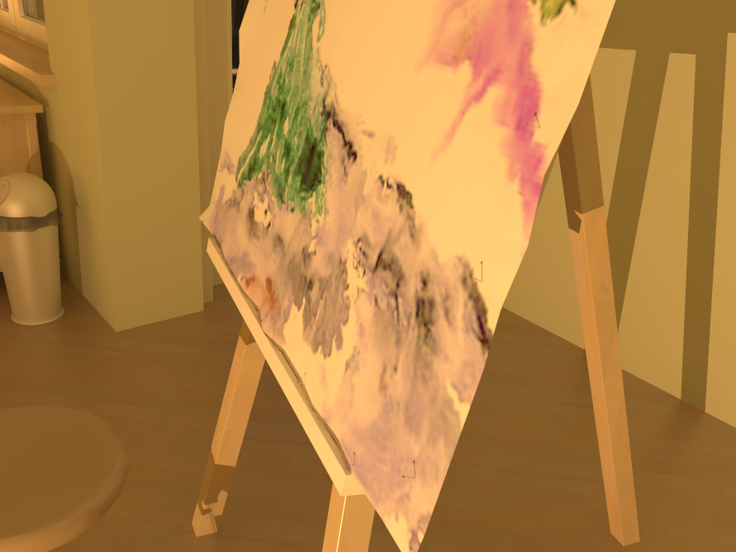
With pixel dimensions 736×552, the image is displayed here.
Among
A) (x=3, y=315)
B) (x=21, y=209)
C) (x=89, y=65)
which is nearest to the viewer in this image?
(x=89, y=65)

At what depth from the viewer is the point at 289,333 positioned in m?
1.10

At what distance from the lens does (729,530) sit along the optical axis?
188 centimetres

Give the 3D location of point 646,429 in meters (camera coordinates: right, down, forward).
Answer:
(0.87, 0.48, 2.28)

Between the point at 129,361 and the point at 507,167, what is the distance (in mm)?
2065

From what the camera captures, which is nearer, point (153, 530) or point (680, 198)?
point (153, 530)

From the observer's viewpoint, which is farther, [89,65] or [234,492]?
[89,65]

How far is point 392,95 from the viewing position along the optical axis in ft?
2.89

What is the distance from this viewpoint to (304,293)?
1.06 metres

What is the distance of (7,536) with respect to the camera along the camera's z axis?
3.25 feet

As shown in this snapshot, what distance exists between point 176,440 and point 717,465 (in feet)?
5.16

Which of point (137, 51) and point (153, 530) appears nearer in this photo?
point (153, 530)

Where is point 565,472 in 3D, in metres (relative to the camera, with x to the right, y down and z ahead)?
(0.56, 0.55, 2.06)

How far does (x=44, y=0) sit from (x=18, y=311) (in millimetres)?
1086

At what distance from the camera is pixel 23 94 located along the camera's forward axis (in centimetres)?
284

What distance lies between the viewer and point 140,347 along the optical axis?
8.39 ft

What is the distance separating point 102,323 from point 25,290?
28 centimetres

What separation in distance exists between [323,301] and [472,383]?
366mm

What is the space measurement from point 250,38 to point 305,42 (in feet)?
1.03

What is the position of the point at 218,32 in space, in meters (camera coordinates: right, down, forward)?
(-0.54, -0.89, 2.68)

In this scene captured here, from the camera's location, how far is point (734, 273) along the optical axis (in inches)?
87.4

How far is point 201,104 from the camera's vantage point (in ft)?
8.55

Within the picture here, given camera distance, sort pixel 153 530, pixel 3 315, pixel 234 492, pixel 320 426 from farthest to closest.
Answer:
pixel 3 315, pixel 234 492, pixel 153 530, pixel 320 426
